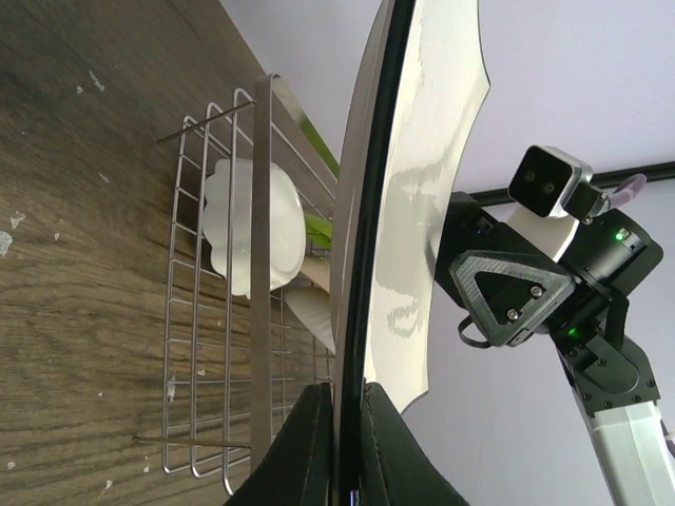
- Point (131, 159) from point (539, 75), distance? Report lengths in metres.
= 0.593
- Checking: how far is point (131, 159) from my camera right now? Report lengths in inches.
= 12.5
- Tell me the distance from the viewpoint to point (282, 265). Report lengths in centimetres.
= 39.8
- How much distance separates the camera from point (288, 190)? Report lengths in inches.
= 17.0
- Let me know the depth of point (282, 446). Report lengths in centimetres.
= 6.4
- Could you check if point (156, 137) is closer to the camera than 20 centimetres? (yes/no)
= No.
